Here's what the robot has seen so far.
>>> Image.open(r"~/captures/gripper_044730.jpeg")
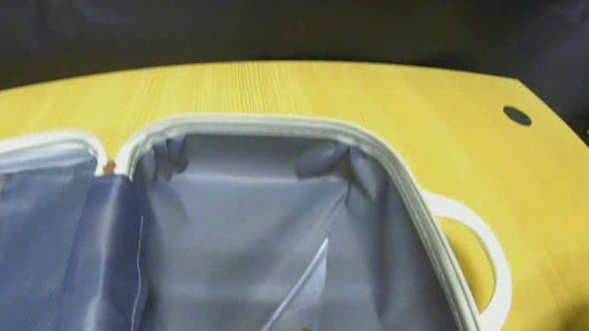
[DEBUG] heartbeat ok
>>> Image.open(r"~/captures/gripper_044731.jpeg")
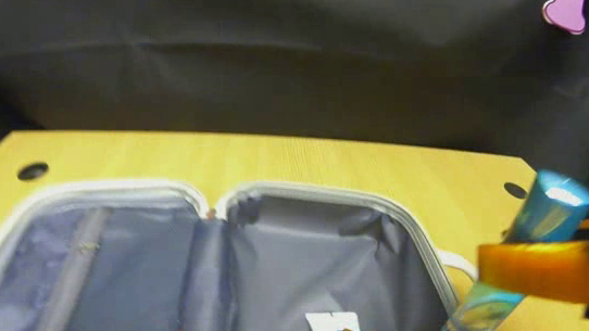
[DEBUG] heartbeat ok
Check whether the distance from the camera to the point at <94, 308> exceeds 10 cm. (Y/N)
Y
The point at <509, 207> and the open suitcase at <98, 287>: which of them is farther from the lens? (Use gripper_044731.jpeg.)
The point at <509, 207>
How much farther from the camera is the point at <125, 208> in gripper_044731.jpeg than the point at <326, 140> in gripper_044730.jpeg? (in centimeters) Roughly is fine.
4 cm
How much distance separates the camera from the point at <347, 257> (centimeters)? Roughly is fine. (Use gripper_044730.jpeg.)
26 cm
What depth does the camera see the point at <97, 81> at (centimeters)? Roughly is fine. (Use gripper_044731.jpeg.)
48 cm
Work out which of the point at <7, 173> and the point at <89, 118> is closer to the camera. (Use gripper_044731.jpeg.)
The point at <7, 173>
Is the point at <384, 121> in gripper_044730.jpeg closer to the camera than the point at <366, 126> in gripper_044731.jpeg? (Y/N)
Y
